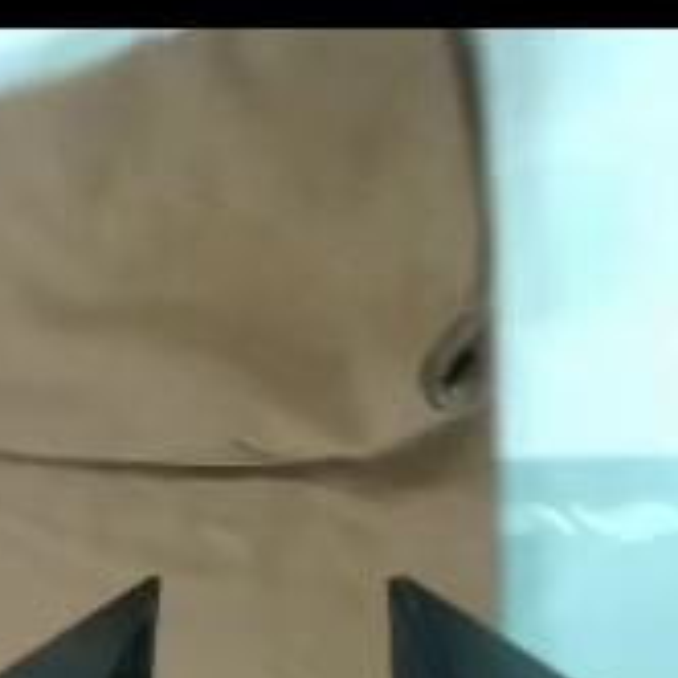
the surface at column 479, row 79 distance to camera	275 millimetres
the surface at column 451, row 316 depth value	294 millimetres
nearest pick (the surface at column 402, row 451, the surface at column 2, row 504)	the surface at column 402, row 451
the surface at column 455, row 59 depth value	277 millimetres
the surface at column 651, row 381 depth (from camera)	266 millimetres
range the surface at column 651, row 381 to the surface at column 2, row 504	301 millimetres
line length the surface at column 300, row 488 to the surface at column 479, row 79	152 millimetres
